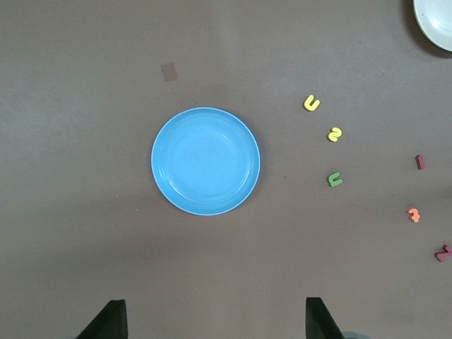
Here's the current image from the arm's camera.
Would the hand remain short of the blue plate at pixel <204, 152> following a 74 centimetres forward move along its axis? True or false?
false

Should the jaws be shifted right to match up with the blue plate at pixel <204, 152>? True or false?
false

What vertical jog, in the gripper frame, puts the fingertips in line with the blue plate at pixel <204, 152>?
9.9 centimetres up

